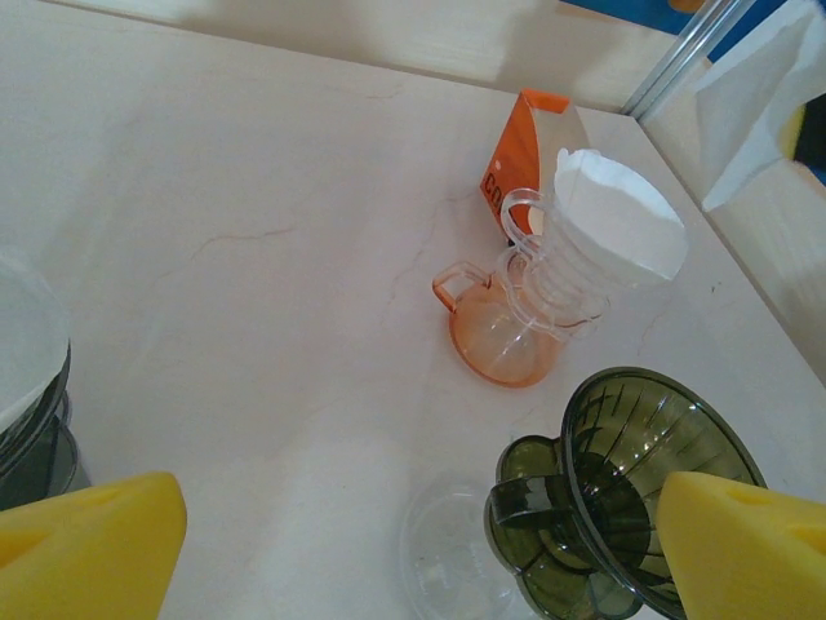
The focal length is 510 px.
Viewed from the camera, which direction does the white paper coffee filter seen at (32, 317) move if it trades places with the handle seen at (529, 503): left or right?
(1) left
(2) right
(2)
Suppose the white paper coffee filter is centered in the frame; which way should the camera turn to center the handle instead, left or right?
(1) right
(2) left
(1)
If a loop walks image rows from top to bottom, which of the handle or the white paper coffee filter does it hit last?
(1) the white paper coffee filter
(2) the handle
(2)
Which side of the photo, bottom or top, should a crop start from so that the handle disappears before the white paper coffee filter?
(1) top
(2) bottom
(2)
